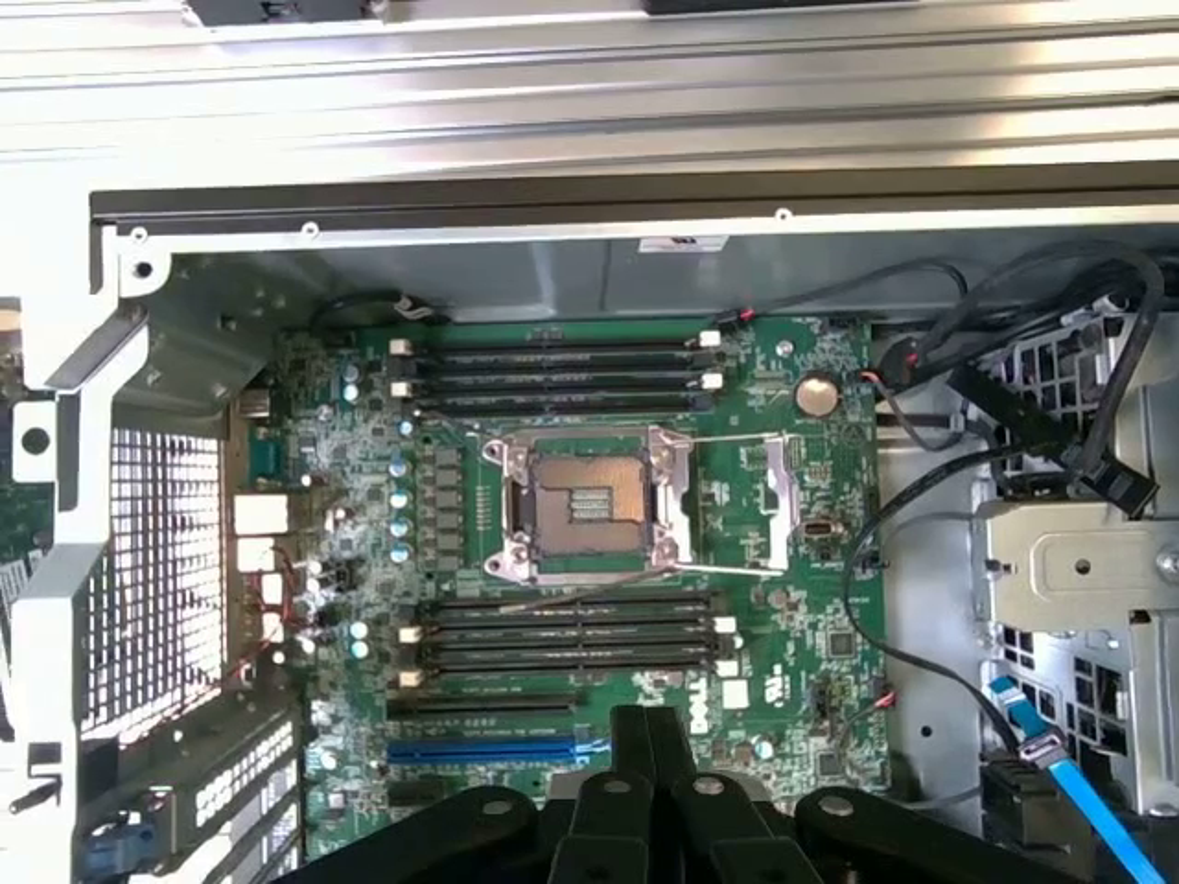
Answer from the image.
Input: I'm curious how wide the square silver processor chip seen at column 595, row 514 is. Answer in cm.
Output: 8.6 cm
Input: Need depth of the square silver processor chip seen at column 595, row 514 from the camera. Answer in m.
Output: It's about 0.357 m away.
